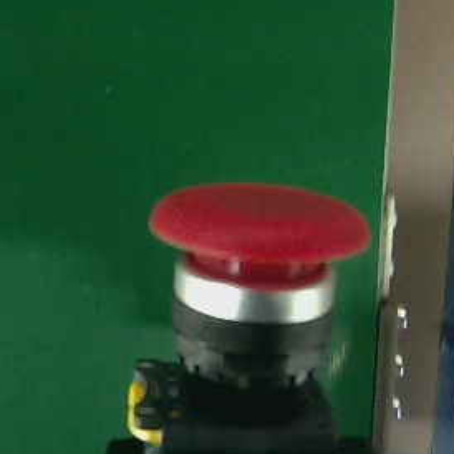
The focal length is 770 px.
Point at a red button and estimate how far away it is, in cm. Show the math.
Position in the image: (251, 234)
Edge pixels: (156, 236), (368, 236)
Apparent size = 368 − 156 = 212 px
Real size ≈ 3.9 cm
Depth = focal length × real size ÷ apparent size = 770 × 3.9 ÷ 212 = 14.2 cm
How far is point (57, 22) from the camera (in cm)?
21.6
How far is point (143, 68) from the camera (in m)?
0.216
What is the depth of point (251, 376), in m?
0.138
